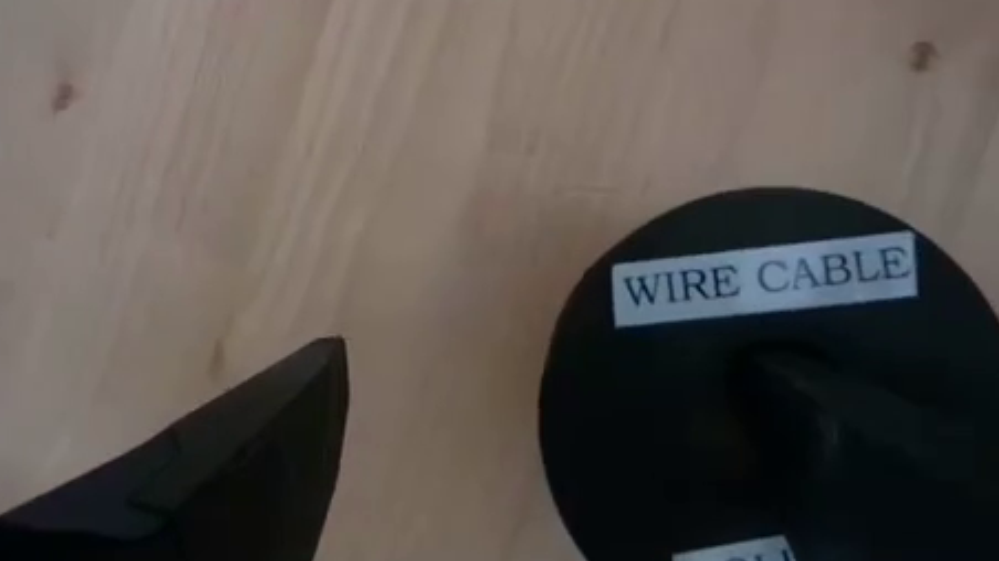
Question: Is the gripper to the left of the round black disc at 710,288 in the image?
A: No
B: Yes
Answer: B

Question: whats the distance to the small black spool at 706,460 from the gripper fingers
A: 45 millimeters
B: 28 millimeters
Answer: B

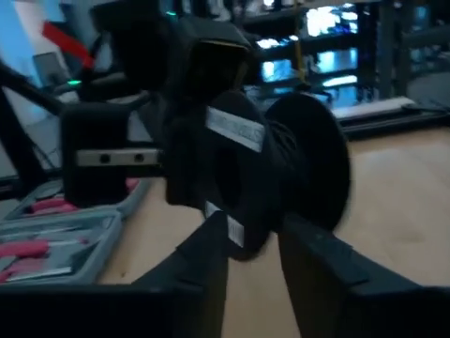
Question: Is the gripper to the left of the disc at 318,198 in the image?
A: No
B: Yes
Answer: B

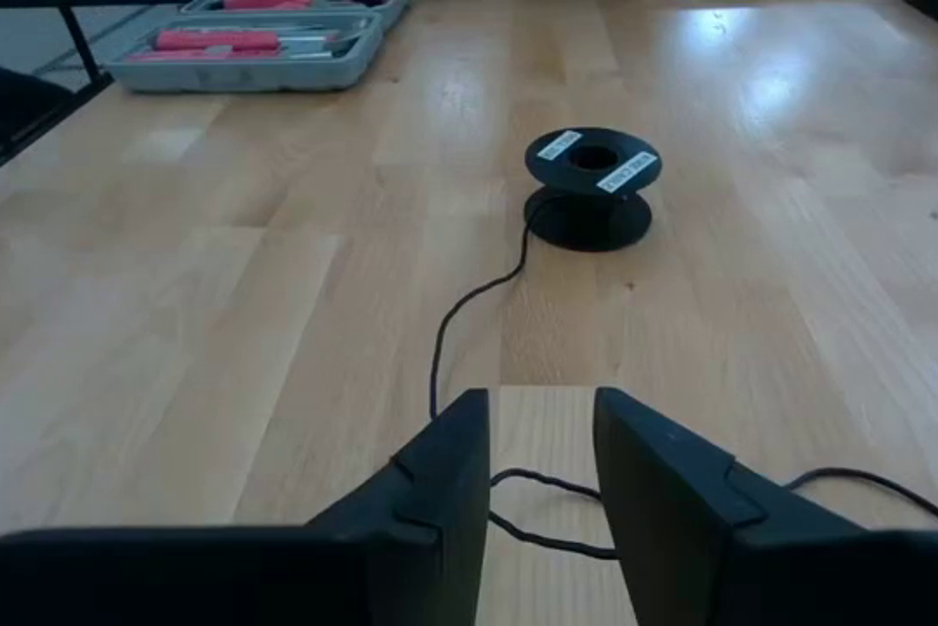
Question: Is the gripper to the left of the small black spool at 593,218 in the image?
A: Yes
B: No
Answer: A

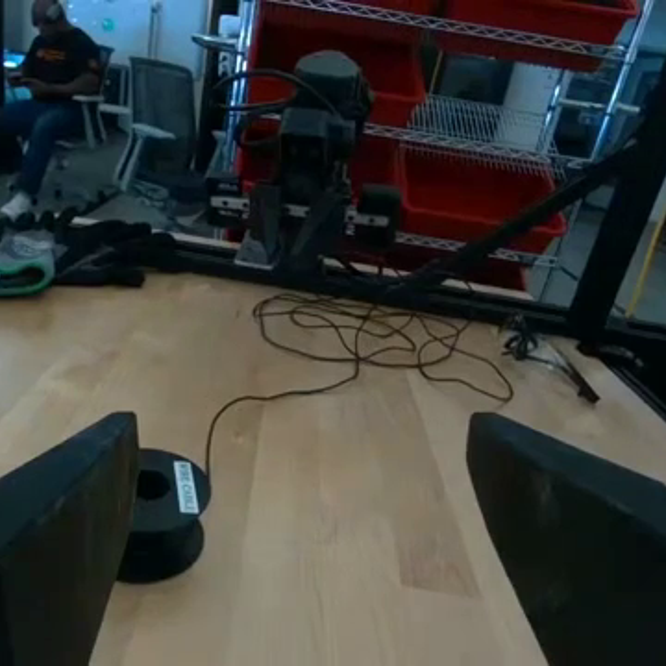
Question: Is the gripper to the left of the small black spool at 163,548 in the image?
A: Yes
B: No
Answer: B

